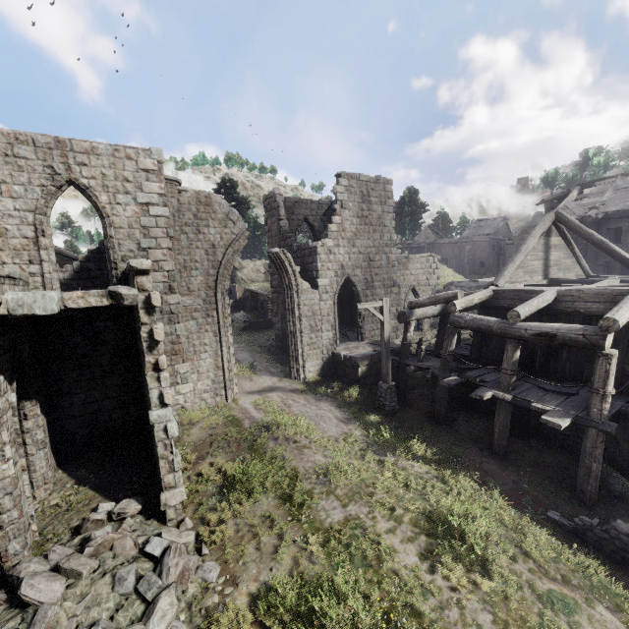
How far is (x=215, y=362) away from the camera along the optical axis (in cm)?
1406

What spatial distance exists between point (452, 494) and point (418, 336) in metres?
15.0

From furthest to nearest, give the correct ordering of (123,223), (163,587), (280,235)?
1. (280,235)
2. (123,223)
3. (163,587)

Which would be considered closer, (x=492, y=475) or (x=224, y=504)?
(x=224, y=504)

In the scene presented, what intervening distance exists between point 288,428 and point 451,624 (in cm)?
725

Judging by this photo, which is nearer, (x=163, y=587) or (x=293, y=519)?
(x=163, y=587)

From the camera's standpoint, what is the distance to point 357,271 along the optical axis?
59.9 feet

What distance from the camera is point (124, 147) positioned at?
11461mm

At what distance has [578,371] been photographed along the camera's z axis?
33.4 ft

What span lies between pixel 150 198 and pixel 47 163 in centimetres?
308

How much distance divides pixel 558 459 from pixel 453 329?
5164mm

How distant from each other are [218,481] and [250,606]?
373 cm

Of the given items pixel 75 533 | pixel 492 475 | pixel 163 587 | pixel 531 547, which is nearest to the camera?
pixel 163 587

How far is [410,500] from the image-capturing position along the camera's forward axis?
850 centimetres

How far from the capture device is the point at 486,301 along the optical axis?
500 inches

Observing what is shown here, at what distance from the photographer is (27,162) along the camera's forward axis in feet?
33.2

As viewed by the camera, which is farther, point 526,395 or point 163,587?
point 526,395

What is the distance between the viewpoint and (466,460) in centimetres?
1025

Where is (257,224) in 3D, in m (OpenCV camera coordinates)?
(-12.24, -19.14, 66.94)

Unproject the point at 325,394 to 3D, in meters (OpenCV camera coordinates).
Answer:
(0.53, 3.75, 14.73)

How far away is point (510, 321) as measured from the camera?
982 centimetres

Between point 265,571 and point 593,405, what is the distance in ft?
29.3

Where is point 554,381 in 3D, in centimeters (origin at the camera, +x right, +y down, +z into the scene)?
(805, 226, 1054)
